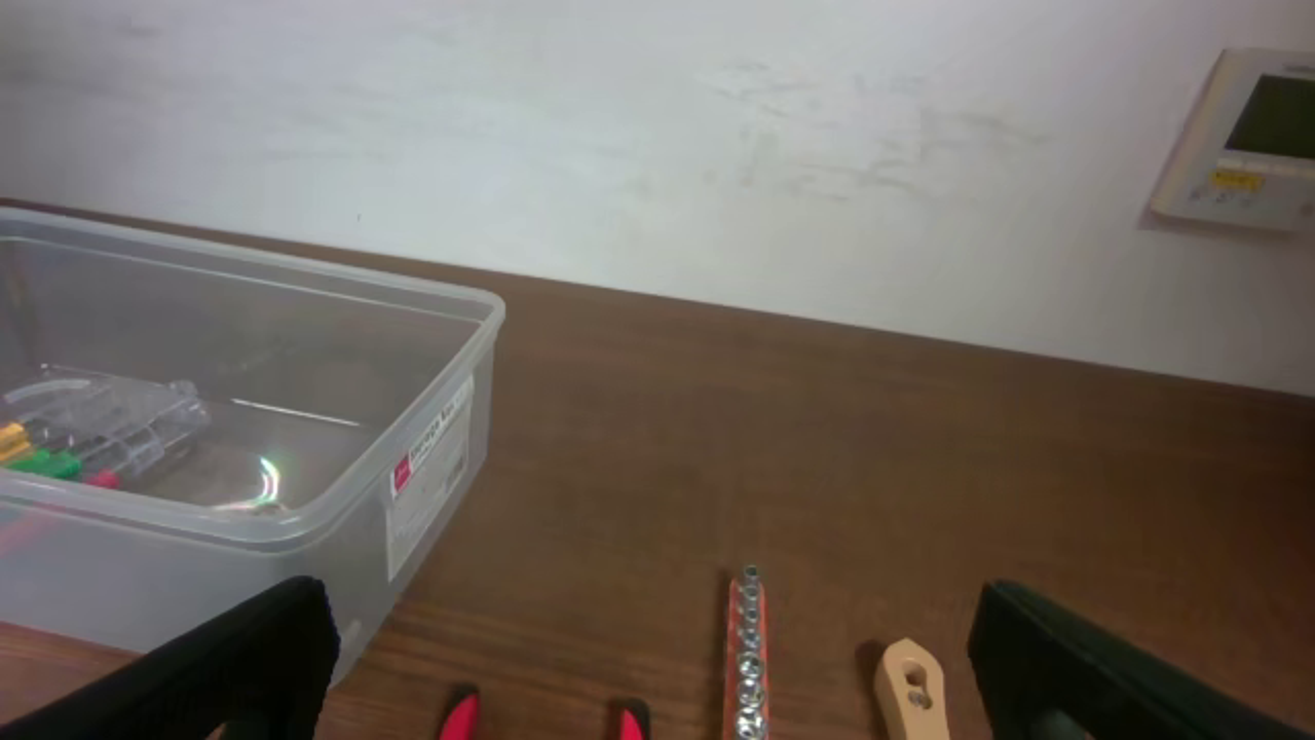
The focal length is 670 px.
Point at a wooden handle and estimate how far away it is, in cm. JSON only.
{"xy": [911, 679], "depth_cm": 28.2}
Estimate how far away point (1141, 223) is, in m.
0.548
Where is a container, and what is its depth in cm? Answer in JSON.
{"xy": [249, 389], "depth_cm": 40.4}
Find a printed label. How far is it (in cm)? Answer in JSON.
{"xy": [426, 471], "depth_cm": 27.8}
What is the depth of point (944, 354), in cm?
59.0
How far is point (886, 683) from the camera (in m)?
0.275
